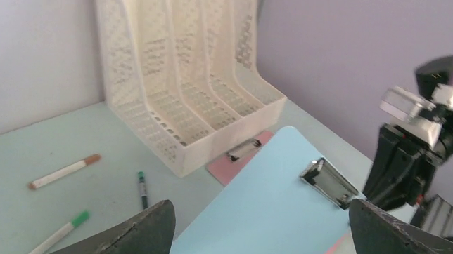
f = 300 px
The way the blue clipboard at (269, 226) must go, vertically in the frame, to land at the silver clip at (318, 175) is up.
From the jaws, the silver clip at (318, 175) is off to the right as seen in the photo.
